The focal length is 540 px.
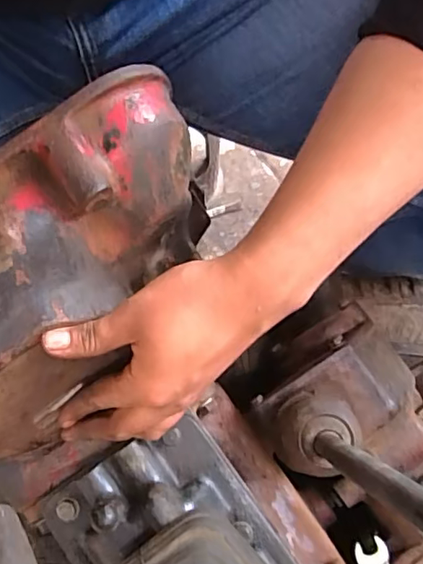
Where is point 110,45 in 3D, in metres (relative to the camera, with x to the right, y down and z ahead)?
(-0.072, -0.161, 0.388)

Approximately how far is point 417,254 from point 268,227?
0.750 feet

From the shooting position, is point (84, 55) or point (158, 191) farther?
point (84, 55)

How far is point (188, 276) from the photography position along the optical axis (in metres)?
0.325

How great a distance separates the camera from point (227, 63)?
1.349ft

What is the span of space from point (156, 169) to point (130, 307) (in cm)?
8.6

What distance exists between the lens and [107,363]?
37.2cm

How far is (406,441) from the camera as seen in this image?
1.522ft

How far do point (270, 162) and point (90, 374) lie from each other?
1.890ft

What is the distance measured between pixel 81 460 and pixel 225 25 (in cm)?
33.0

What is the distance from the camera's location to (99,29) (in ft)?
1.231

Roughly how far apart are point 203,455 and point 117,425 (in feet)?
0.239

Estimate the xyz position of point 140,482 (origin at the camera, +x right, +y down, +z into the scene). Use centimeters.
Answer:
(-5.0, 14.1, 36.3)

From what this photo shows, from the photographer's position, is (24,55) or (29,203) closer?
(29,203)

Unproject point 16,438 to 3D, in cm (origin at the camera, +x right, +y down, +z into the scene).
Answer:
(-14.2, 11.4, 37.0)

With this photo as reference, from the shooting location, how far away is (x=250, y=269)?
0.312m

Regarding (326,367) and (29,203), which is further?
(326,367)

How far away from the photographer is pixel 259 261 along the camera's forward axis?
1.021 ft

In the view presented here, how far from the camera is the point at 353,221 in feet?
1.013

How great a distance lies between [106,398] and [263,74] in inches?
9.92

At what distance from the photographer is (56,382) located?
359mm

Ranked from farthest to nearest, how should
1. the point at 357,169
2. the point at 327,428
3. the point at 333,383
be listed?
1. the point at 333,383
2. the point at 327,428
3. the point at 357,169

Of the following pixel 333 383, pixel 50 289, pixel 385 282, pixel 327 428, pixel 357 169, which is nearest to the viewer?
pixel 357 169
